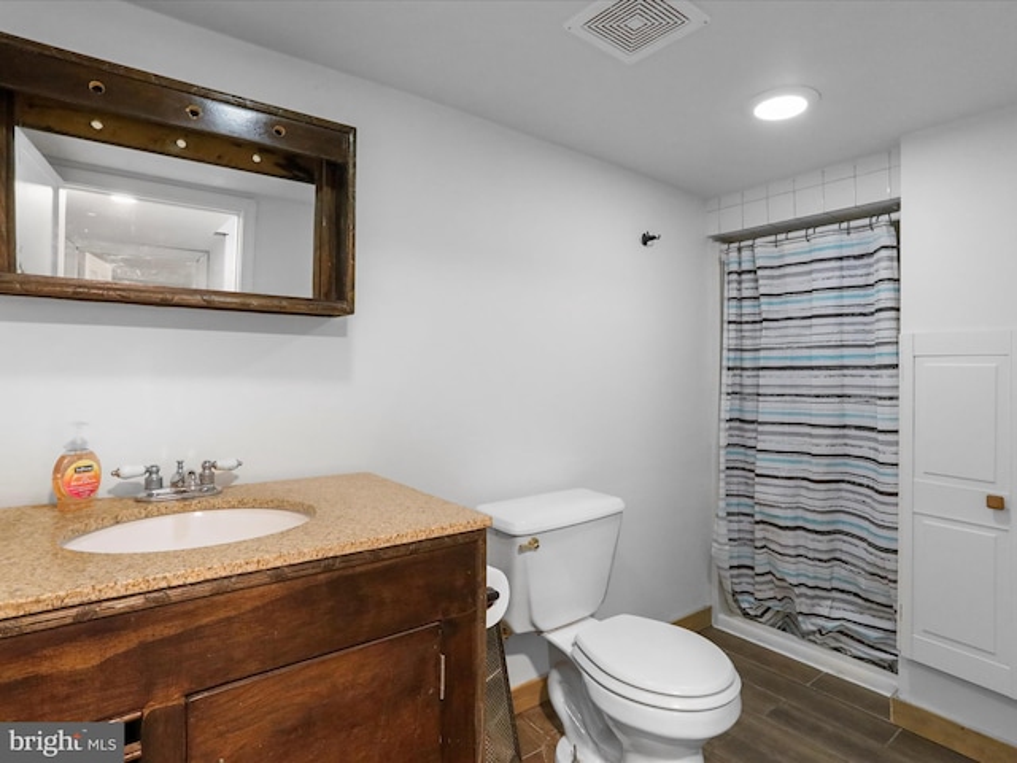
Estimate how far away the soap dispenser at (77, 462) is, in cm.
120.3
